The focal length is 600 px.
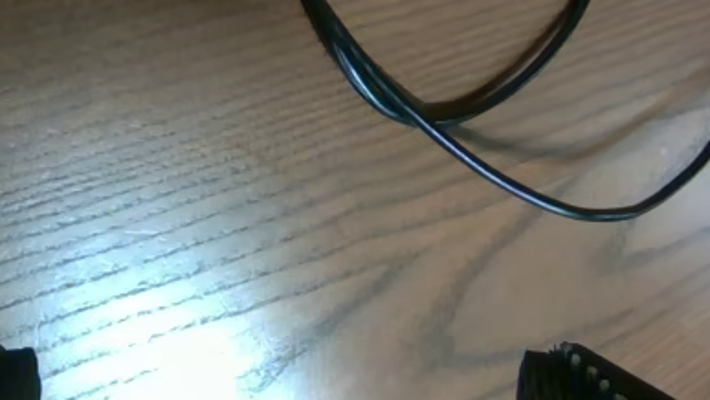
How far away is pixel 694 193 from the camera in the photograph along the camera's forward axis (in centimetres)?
29.9

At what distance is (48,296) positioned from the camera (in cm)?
15.9

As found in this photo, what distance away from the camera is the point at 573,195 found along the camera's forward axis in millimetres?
257

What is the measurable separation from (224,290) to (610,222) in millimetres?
175

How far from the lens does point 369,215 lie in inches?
8.17

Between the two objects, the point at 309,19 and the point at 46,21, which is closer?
the point at 46,21

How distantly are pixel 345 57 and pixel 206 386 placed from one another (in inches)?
4.50

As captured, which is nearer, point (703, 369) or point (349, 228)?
point (349, 228)

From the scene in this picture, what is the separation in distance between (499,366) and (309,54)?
15.7cm

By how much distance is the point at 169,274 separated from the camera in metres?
0.18

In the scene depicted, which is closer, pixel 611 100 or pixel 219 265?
pixel 219 265

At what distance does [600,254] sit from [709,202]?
0.07m

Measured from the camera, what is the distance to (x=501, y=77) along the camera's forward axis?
0.22m

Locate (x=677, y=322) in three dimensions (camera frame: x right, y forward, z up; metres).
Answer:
(0.159, 0.319, -0.060)

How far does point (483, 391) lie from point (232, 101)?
0.17 m

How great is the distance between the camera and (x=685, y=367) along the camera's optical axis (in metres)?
0.33

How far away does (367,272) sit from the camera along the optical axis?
213mm

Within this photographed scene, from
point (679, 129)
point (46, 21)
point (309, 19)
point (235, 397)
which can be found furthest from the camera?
point (679, 129)

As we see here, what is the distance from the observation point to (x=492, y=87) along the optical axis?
221mm

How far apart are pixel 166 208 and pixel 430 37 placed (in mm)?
103

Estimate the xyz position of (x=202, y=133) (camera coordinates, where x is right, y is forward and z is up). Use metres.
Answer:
(-0.045, 0.170, 0.020)

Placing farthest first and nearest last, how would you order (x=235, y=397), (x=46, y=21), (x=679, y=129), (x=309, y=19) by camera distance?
(x=679, y=129) → (x=235, y=397) → (x=309, y=19) → (x=46, y=21)

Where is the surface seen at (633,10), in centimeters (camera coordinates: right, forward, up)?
(11.0, 24.8, 7.6)
